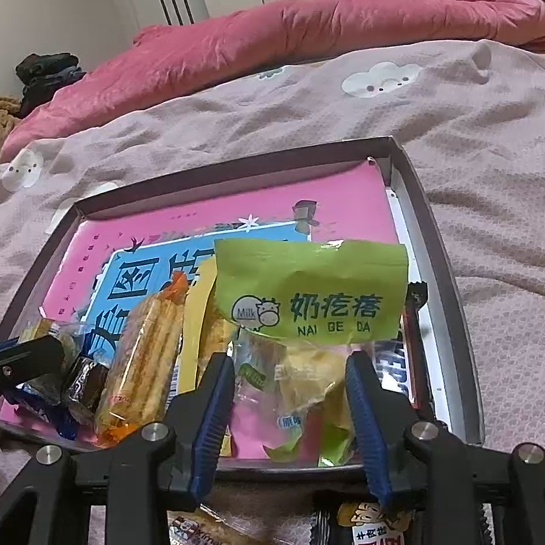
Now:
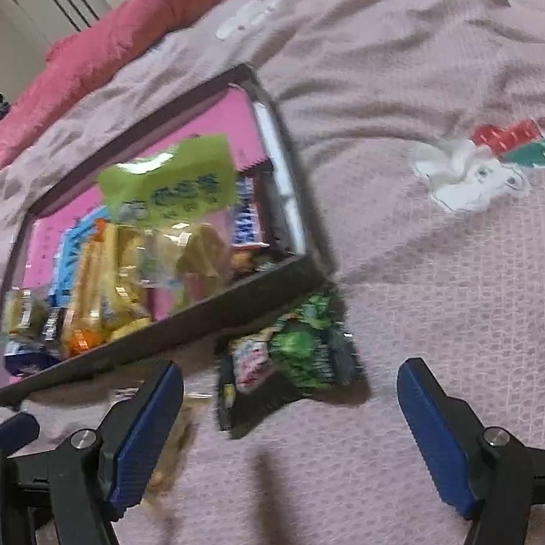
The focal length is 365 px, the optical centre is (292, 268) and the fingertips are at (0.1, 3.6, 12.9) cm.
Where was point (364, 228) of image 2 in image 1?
[514, 407]
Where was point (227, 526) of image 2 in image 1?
out of view
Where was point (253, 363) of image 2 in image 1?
out of view
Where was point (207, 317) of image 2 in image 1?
[325, 477]
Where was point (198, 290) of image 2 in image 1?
[317, 438]
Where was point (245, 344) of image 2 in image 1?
[369, 525]
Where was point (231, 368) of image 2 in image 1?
[341, 542]
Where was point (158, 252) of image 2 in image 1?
[276, 374]
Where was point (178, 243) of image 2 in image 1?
[321, 380]
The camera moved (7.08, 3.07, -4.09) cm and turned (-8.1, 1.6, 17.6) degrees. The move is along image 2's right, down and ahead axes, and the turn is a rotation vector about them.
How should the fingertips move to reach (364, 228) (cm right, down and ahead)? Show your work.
Same point in image 1: (514, 407)
Lens distortion: too large to triangulate
Depth ≈ 18.2 cm
Right of the camera = (x − centre x) × depth / focal length = (364 − 292) × 18.2 / 365 = 3.6 cm
Down from the camera = (y − centre y) × depth / focal length = (228 − 268) × 18.2 / 365 = -2.0 cm
From the fingertips = (right, down, depth) − fingertips = (3.6, -2.0, 18.2) − (0.1, 3.6, 12.9) = (3.5, -5.6, 5.3) cm
Between the fingers? no
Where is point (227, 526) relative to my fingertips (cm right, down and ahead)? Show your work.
Same point in image 1: out of view, so can't triangulate
Depth ≈ 12.9 cm
Right of the camera ≈ -2.9 cm
Down from the camera ≈ 11.4 cm
From the fingertips = (right, down, depth) − fingertips = (-2.9, 11.4, 12.9) − (0.1, 3.6, 12.9) = (-3.0, 7.8, 0.0) cm
Between the fingers? no
